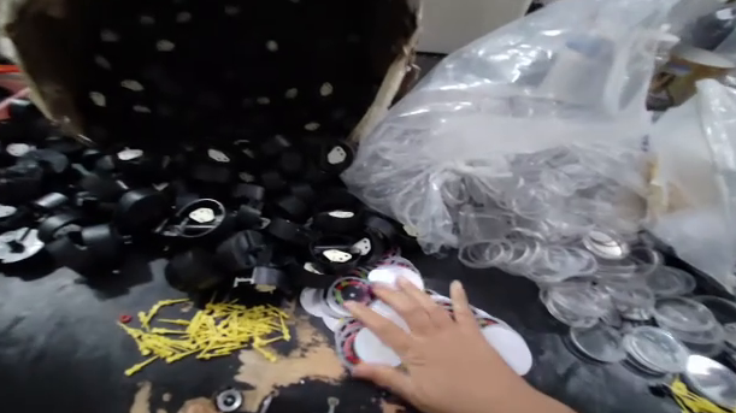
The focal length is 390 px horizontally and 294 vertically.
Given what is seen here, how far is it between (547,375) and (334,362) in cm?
18.5

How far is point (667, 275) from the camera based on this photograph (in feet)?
1.525

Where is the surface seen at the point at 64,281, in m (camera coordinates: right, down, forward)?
(-0.283, 0.094, 0.348)

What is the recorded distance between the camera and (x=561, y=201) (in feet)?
1.516

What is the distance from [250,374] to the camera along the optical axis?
31.9cm

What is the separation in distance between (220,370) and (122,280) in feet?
0.480

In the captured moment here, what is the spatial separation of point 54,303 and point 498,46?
493mm

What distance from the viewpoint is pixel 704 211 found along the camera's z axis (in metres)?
0.395

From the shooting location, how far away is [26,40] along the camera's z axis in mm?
324

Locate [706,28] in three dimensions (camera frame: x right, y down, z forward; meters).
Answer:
(0.876, -0.626, 1.031)

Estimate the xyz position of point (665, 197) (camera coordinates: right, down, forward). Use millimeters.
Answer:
(321, -15, 451)

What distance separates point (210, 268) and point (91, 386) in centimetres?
13.8

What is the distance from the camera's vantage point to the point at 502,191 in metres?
0.470

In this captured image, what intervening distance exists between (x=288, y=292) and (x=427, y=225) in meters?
0.160

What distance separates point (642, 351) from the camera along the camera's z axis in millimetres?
394

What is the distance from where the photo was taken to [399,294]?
368 millimetres

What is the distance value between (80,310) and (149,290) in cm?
5.7

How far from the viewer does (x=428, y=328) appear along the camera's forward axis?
0.344 m
